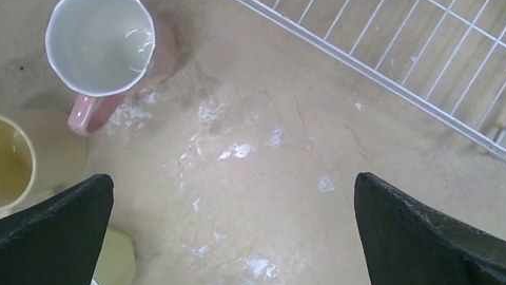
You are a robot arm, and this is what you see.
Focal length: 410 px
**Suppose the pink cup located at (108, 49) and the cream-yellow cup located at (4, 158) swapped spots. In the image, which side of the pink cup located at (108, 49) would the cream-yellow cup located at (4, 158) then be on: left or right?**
right

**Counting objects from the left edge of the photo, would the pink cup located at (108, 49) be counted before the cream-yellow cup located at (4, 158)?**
no

